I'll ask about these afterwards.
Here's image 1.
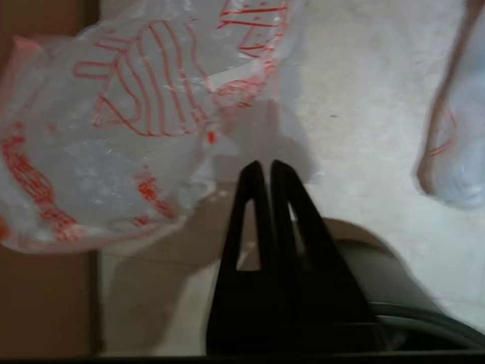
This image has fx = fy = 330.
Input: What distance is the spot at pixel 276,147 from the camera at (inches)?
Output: 19.0 inches.
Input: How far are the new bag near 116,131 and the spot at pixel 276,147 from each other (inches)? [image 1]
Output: Around 8.7 inches.
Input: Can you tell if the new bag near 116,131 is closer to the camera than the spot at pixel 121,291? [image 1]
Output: Yes
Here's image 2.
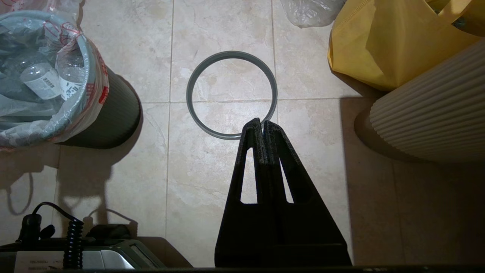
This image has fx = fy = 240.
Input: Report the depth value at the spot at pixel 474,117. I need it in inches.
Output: The camera is 13.7 inches from the spot at pixel 474,117.
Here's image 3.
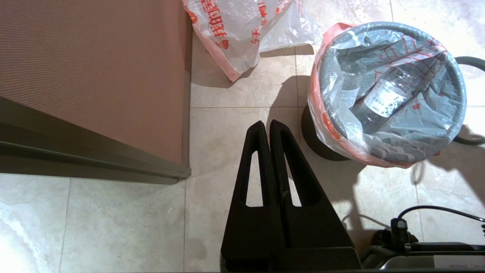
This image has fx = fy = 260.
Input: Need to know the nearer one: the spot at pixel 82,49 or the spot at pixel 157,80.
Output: The spot at pixel 82,49 is nearer the lens.
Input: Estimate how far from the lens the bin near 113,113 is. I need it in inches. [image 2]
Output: I'd estimate 22.3 inches.
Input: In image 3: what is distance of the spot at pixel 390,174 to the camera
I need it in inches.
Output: The camera is 27.3 inches from the spot at pixel 390,174.
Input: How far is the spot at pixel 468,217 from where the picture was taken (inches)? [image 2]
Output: It's about 24.7 inches away.
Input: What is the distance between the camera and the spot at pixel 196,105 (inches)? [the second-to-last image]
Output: Its depth is about 27.3 inches.
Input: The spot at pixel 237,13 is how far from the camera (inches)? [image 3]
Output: It's roughly 21.4 inches from the lens.
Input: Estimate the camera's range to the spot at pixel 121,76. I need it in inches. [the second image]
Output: That's 27.9 inches.
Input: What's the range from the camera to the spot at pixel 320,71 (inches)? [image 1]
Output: The spot at pixel 320,71 sits about 18.9 inches away.
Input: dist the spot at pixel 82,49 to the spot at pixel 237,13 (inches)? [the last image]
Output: About 15.6 inches.
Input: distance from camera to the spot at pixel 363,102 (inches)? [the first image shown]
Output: Roughly 18.8 inches.
